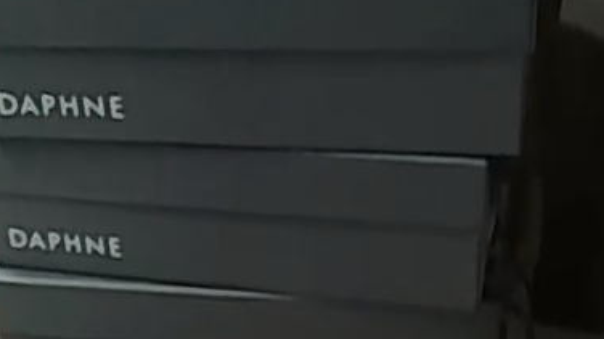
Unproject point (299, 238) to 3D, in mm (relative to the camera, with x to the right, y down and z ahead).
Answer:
(-1, 37, 602)

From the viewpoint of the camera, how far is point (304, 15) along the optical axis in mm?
529

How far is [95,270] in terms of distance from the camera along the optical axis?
0.65 metres

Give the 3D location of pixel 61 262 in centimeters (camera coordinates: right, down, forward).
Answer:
(-14.2, 5.5, 65.1)

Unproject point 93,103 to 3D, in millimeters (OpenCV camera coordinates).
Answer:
(-110, -35, 581)

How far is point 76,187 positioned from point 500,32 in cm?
25.1

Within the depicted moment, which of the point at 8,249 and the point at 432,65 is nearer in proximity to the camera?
the point at 432,65

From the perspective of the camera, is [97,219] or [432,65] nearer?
[432,65]

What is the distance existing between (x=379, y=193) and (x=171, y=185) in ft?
0.38

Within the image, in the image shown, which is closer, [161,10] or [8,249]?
[161,10]

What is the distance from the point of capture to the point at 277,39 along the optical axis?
1.745 feet

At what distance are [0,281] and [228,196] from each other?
163 millimetres

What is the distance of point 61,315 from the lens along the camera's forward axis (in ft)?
2.16

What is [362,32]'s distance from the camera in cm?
52.4

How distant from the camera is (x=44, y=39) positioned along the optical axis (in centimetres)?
56.4

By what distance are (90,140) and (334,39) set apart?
15.3 cm

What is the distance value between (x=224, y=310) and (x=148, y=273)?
49 millimetres

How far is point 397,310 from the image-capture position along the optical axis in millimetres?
610

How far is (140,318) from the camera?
25.57 inches

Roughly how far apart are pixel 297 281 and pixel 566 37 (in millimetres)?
605

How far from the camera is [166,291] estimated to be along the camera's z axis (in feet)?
2.11
